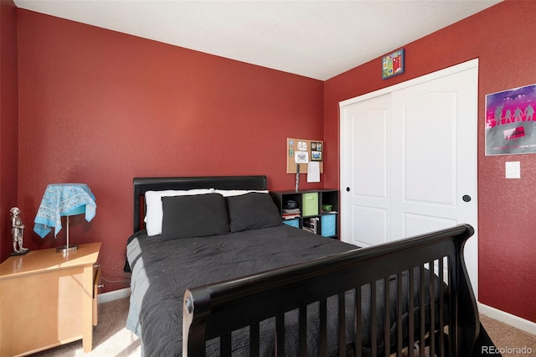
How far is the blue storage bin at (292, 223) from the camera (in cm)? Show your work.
Edge pixels: (282, 222), (299, 221)
Actual span ≈ 20.9 cm
Span in the image = √((299 - 282)² + (222 - 221)²) = 17 px
Focal length ≈ 260 px
Depth = focal length · actual span / span in the image = 260 · 20.9 / 17 = 319.6 cm
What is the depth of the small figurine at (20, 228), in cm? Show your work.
Edge pixels: (18, 207), (20, 255)
Actual span ≈ 33.8 cm
Span in the image = √((20 - 18)² + (255 - 207)²) = 48 px
Depth = focal length · actual span / span in the image = 260 · 33.8 / 48 = 183.1 cm
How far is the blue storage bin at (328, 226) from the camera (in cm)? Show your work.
Edge pixels: (329, 213), (329, 237)
Actual span ≈ 31.1 cm
Span in the image = 237 - 213 = 24 px
Depth = focal length · actual span / span in the image = 260 · 31.1 / 24 = 336.9 cm
